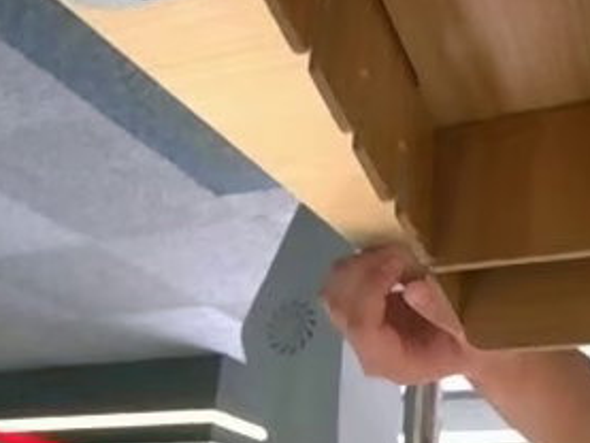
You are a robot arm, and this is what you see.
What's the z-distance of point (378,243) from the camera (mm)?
I'd say 584 mm.
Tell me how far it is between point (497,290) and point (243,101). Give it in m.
The distance is about 0.191 m.
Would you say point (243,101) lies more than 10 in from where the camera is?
yep
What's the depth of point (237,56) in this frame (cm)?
Its depth is about 41.1 cm.
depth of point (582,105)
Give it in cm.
I'd say 28.0 cm.
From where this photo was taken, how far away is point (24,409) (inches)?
That's 161.3 in.
